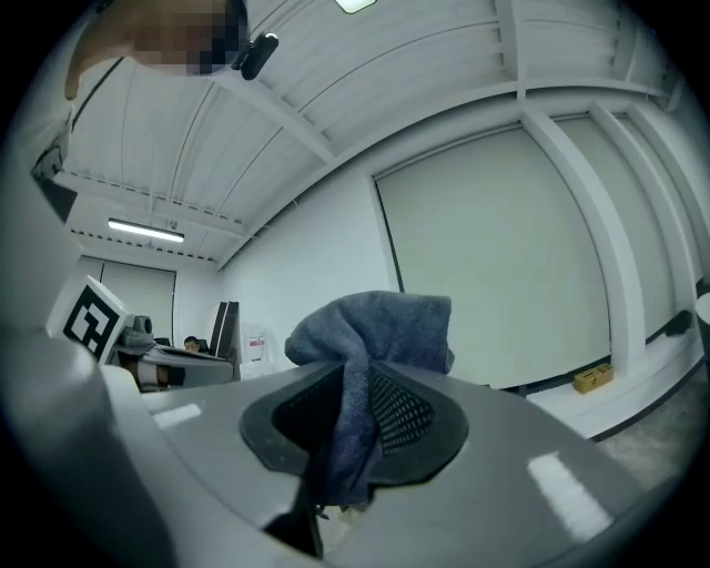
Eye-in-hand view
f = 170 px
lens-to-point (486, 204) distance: 97 cm
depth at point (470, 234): 102 cm
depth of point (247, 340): 157 cm
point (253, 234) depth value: 218 cm
